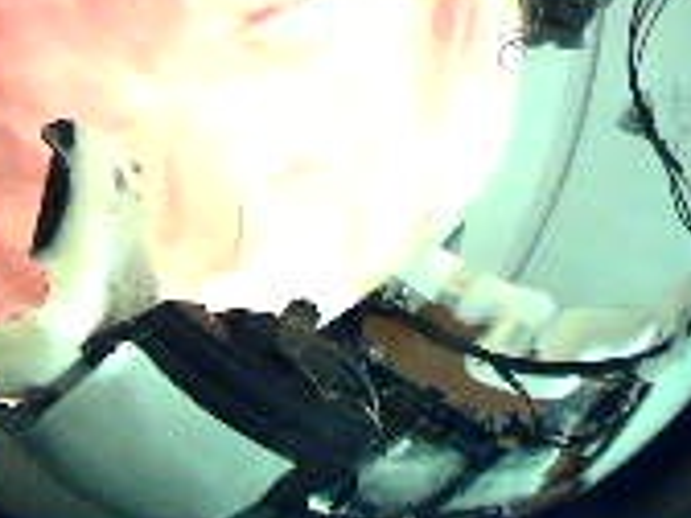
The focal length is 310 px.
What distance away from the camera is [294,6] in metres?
0.145

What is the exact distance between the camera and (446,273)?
0.630 meters

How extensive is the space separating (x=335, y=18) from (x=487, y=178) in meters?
0.674

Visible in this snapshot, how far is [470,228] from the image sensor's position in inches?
65.03

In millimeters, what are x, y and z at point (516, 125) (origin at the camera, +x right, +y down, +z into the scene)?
(670, -404, 1132)

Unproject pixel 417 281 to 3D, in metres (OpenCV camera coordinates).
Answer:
(0.129, 0.050, 0.655)

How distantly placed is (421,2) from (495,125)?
1.414ft

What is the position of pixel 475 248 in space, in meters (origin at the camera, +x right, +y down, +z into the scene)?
(0.640, 0.011, 1.728)

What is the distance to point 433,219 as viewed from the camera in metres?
0.609

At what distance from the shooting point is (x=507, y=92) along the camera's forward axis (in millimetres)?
590

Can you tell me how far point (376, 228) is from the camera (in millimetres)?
452

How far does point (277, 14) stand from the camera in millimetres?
142

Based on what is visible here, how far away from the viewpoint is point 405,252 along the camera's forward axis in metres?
0.598

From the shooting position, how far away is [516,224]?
4.774 ft
